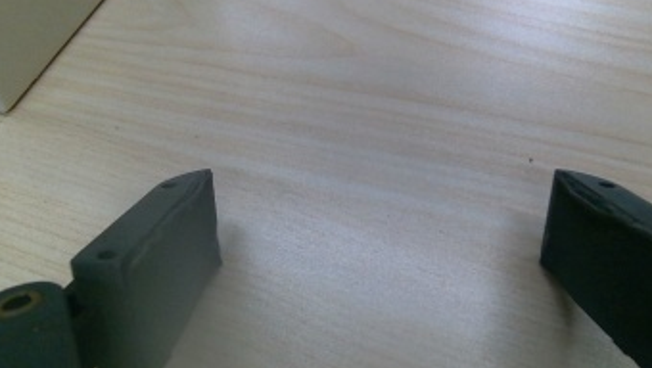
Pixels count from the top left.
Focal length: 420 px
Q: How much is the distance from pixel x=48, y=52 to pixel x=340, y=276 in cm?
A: 15.0 cm
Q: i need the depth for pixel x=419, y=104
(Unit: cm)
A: 15.2 cm
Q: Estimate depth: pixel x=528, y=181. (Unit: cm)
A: 13.6 cm
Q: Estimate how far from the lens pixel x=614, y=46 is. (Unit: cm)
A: 16.0 cm
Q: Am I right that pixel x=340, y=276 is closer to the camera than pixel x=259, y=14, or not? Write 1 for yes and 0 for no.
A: 1
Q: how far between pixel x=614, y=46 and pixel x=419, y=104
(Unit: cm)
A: 8.6 cm
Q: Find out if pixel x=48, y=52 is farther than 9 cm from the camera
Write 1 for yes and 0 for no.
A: 1
